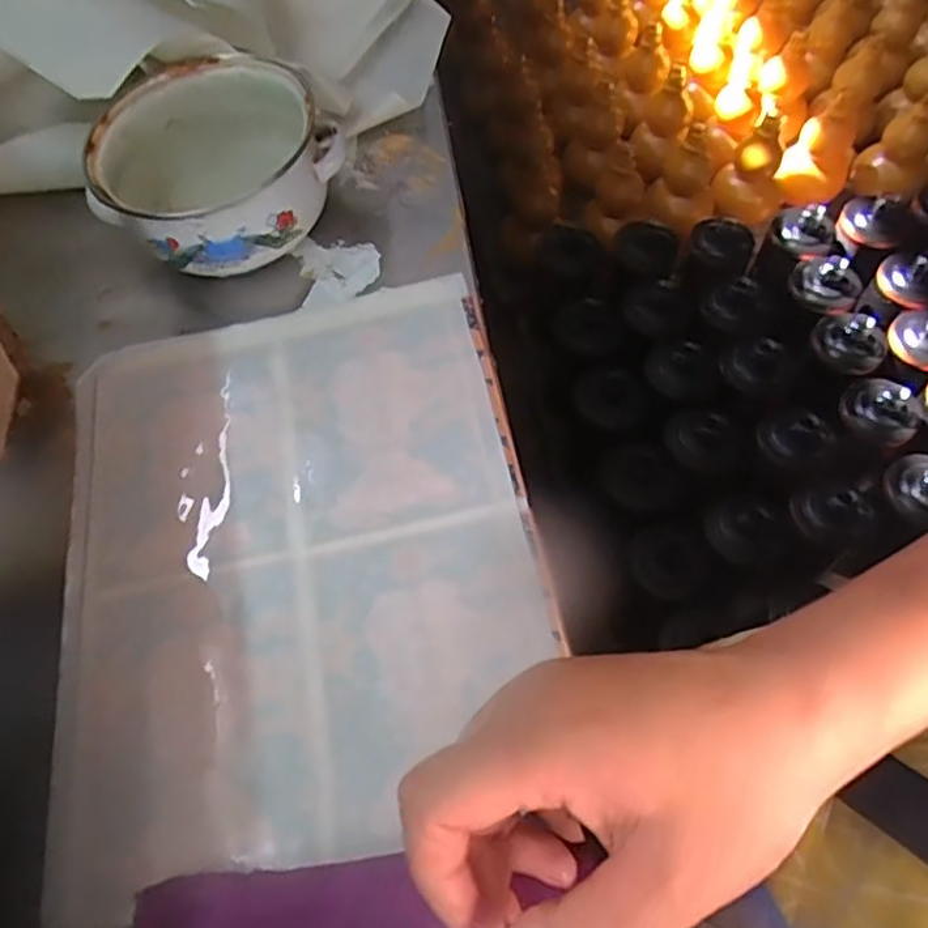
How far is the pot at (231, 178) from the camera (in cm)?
46.1
